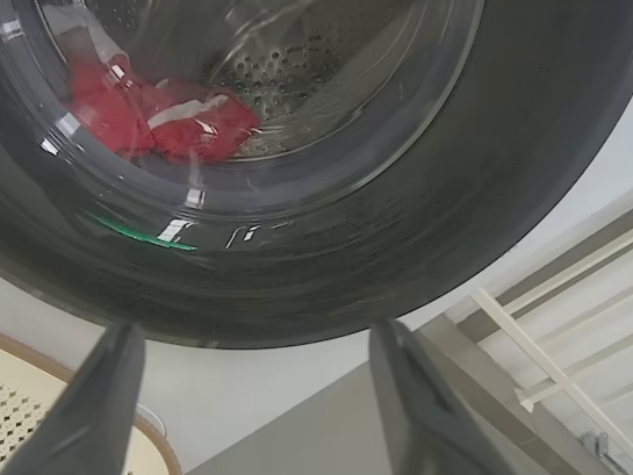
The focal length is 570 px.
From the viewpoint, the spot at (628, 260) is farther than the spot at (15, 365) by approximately 123.9 cm.
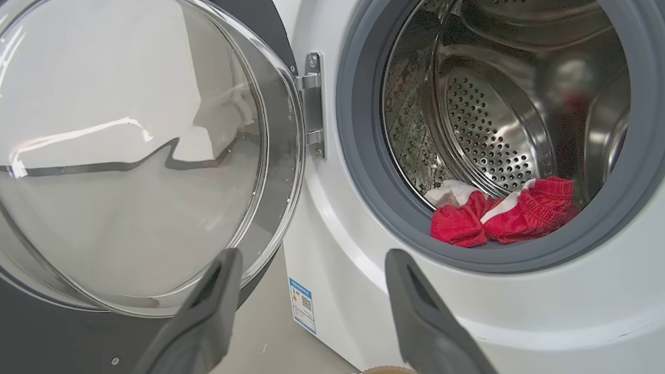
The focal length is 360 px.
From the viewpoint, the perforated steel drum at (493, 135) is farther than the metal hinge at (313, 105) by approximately 19.8 cm.
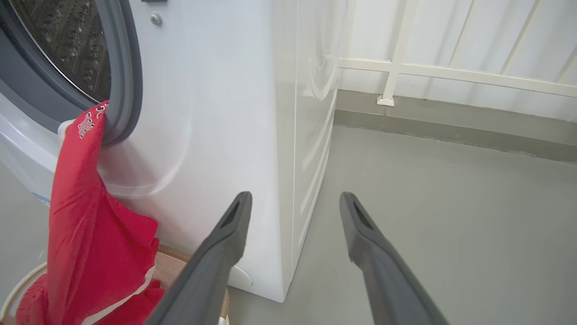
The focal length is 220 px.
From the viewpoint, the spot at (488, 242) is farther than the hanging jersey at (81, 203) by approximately 26.4 cm.
